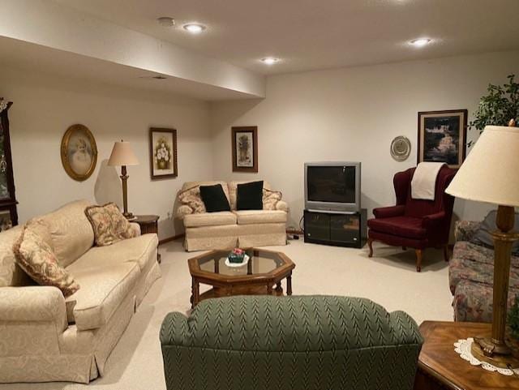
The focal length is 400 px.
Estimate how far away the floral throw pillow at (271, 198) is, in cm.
585.9
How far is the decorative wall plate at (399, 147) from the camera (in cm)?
544.9
